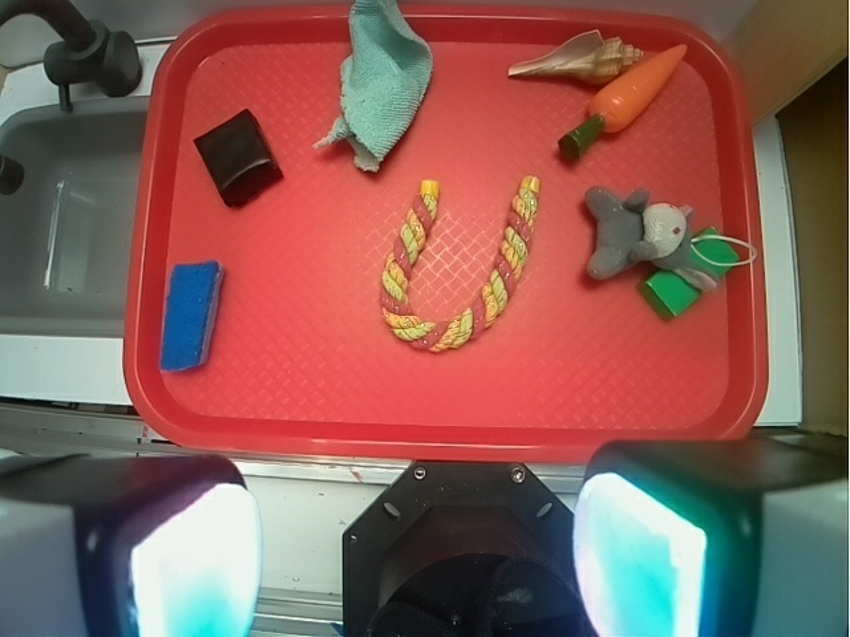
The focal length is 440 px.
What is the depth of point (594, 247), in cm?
27.8
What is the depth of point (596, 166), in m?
0.283
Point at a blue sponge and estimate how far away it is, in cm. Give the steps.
Pixel: (190, 312)
Edge pixels: (180, 370), (198, 264)
Size in pixels = sqrt((198 - 180)^2 + (370 - 264)^2) = 108 px
True size ≈ 6.7 cm
Depth = focal length * true size / size in pixels = 440 * 6.7 / 108 = 27.3 cm
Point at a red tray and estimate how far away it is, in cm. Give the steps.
Pixel: (437, 397)
Edge pixels: (138, 224), (760, 240)
Size in pixels = sqrt((760 - 138)^2 + (240 - 224)^2) = 622 px
True size ≈ 40.0 cm
Depth = focal length * true size / size in pixels = 440 * 40.0 / 622 = 28.3 cm
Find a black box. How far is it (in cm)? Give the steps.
Pixel: (239, 157)
Edge pixels: (221, 125), (258, 194)
Size in pixels = sqrt((258 - 221)^2 + (194 - 125)^2) = 78 px
True size ≈ 4.9 cm
Depth = focal length * true size / size in pixels = 440 * 4.9 / 78 = 27.6 cm
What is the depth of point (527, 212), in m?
0.269
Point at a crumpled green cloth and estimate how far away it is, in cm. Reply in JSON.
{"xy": [377, 74], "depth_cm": 27.5}
